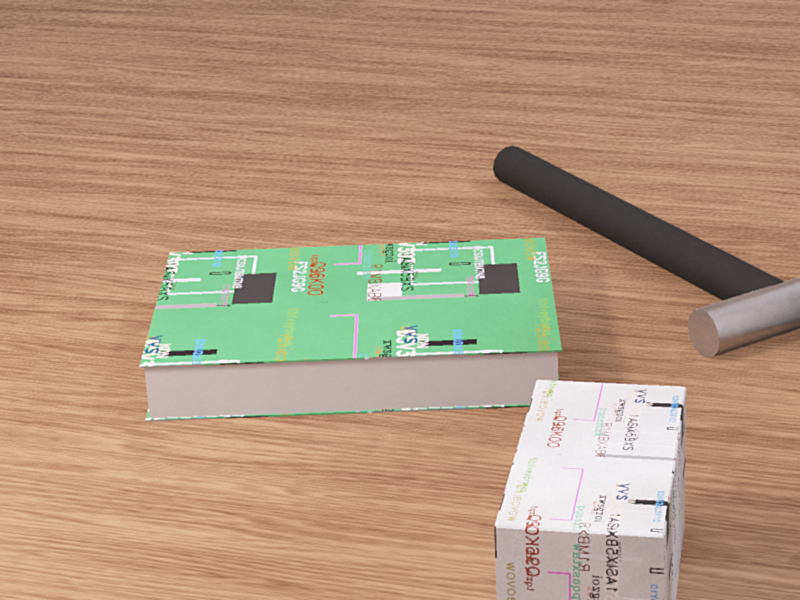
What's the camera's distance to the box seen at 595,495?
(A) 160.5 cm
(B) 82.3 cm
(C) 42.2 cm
B
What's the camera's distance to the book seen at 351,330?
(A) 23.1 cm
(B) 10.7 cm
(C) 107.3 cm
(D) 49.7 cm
C
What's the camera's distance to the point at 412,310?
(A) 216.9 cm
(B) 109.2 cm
B
